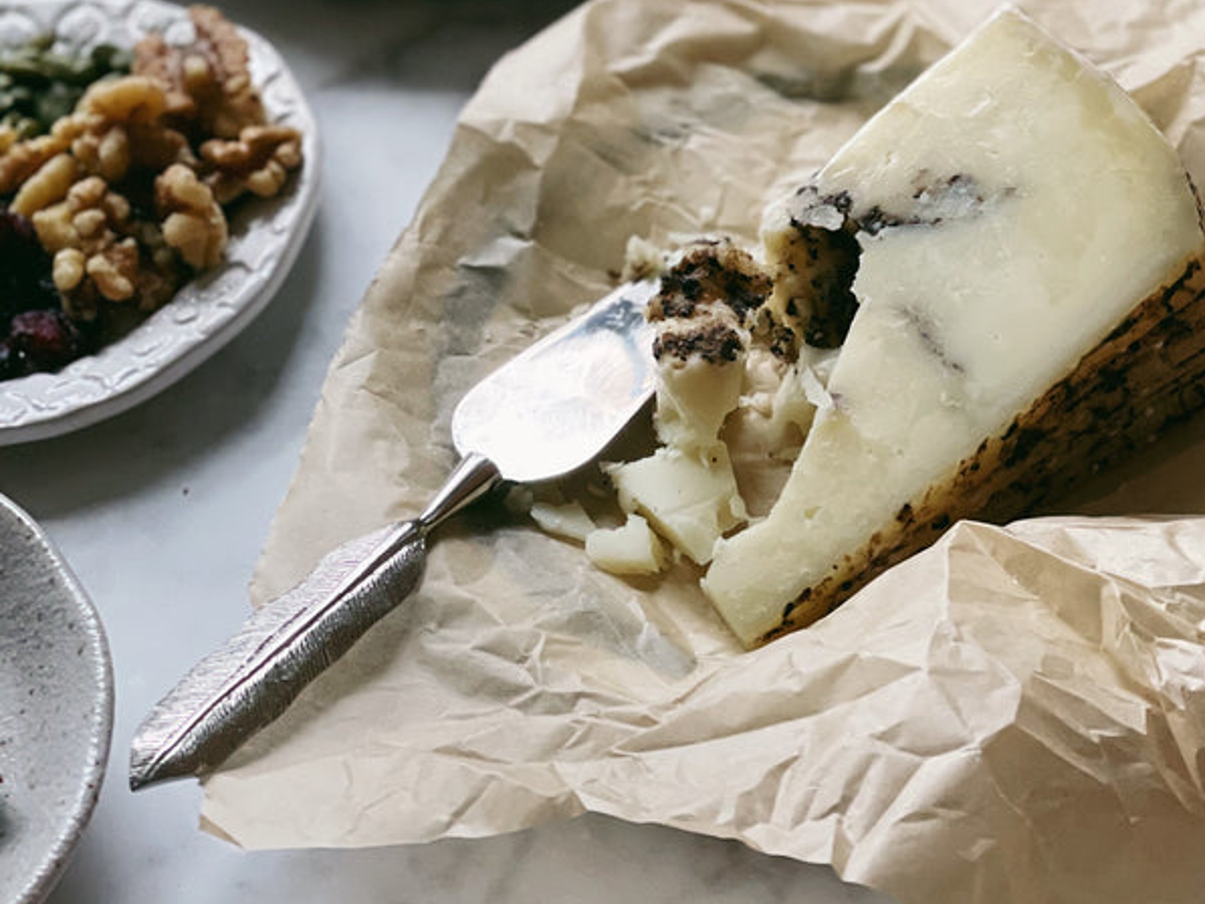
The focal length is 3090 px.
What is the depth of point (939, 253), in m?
0.52
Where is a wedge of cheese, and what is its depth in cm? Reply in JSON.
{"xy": [975, 313], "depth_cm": 51.8}
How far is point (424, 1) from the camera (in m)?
0.66
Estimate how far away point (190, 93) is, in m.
0.59
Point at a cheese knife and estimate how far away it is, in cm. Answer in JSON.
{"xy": [392, 561], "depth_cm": 50.9}
